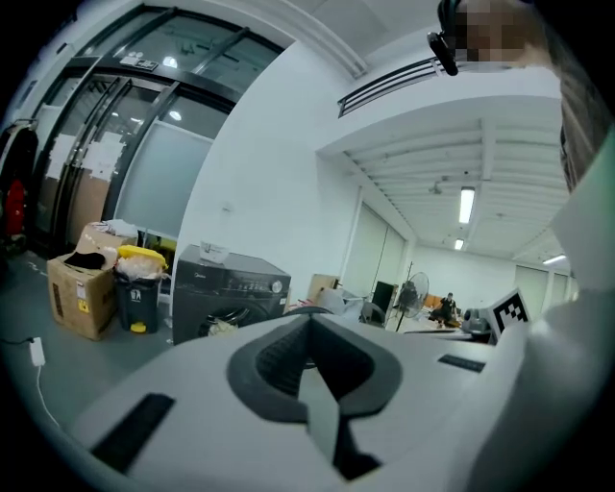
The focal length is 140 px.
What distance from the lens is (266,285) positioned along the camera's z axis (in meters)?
0.74

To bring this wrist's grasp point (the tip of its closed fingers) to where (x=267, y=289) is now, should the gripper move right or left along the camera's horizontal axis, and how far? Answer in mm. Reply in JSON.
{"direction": "left", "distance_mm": 226}

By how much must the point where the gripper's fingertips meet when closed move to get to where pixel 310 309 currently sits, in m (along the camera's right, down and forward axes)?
(0.008, 0.325, 0.696)

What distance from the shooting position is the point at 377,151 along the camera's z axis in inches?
69.65

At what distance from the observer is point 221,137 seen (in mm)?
1132

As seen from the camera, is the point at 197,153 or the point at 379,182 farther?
the point at 379,182

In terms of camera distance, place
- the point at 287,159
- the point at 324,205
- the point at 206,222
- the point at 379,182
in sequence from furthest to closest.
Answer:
the point at 379,182 → the point at 324,205 → the point at 287,159 → the point at 206,222

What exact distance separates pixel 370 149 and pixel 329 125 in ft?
2.24

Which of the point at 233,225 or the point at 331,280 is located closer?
the point at 233,225

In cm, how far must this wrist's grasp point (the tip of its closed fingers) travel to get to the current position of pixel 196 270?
64.3

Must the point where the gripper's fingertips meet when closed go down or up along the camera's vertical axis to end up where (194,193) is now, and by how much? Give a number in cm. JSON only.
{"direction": "up", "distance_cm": 53.3}

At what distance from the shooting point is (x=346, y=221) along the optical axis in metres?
2.40

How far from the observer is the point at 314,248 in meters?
2.05

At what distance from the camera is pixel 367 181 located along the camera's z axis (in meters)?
2.49

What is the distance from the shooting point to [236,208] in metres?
1.37

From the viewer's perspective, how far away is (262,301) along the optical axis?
73.2 cm

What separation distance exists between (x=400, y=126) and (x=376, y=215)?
2.34 m

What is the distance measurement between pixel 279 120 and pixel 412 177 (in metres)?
2.19

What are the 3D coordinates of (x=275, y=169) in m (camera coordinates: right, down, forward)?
(-0.378, -0.872, 1.537)

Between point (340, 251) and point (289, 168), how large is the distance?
150.6 cm

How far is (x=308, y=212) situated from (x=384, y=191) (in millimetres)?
1987

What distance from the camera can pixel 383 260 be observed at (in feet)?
12.34

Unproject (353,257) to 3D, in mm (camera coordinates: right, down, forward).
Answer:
(895, 236, 2811)

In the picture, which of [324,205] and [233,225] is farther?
[324,205]

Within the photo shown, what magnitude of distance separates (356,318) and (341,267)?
2.848ft

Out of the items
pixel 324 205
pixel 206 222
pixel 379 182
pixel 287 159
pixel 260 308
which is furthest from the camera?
pixel 379 182

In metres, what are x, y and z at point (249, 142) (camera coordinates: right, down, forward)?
(-0.631, -1.104, 1.305)
